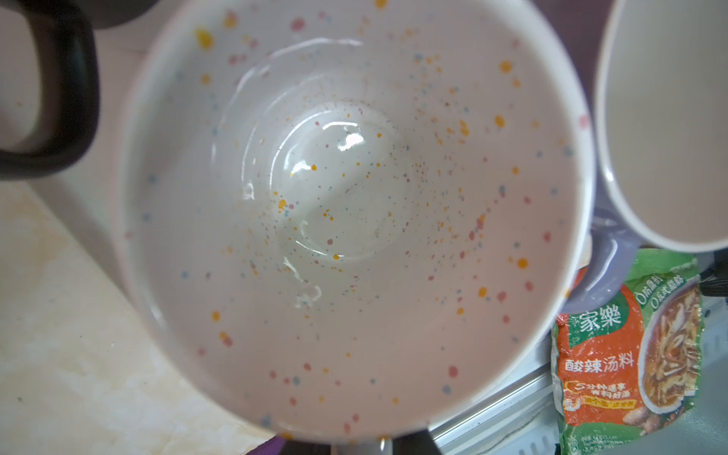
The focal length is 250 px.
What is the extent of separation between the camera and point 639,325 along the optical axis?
0.17 m

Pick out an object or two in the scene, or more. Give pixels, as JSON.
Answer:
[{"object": "speckled mug", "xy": [355, 217]}]

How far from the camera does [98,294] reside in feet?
0.45

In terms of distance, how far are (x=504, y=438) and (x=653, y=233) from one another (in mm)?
216

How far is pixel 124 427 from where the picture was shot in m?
0.16

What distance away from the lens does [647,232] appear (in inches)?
2.57

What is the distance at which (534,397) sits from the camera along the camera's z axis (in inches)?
7.84

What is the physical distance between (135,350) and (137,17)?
0.16m

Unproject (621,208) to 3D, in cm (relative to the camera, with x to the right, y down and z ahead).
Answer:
(6.5, -0.3, 6.2)

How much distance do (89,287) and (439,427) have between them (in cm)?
24.1

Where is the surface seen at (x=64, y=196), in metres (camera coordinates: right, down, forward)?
(-0.142, -0.012, 0.123)

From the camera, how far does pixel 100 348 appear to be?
5.63 inches

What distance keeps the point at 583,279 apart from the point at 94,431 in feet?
0.87

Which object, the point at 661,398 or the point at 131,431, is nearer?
the point at 131,431

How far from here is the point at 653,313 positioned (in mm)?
173

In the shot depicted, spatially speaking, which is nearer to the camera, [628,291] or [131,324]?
[131,324]

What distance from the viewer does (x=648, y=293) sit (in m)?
0.17

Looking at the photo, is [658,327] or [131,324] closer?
[131,324]
